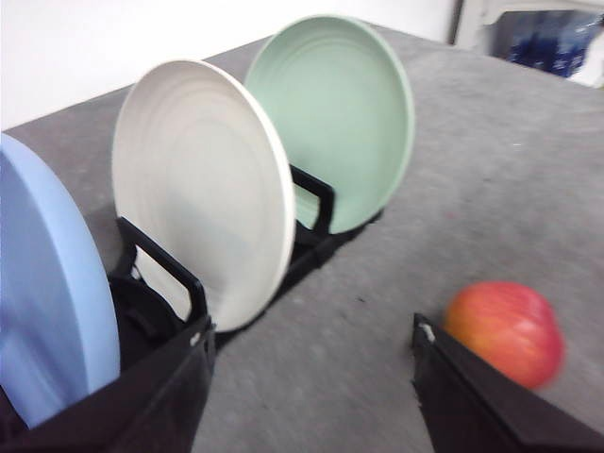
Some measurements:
distance the surface at (35, 249) to the surface at (489, 181): 47.2 cm
camera depth of the surface at (427, 390): 10.9 cm
distance from camera to the surface at (35, 249): 28.3 cm
the surface at (453, 154) vs the surface at (225, 43) nearer: the surface at (453, 154)
the surface at (523, 416) camera distance: 7.7 cm
measured depth of the surface at (489, 181): 52.8 cm
the surface at (325, 248) z-depth: 41.2 cm
Distance (the surface at (523, 416), the surface at (225, 43)): 83.7 cm
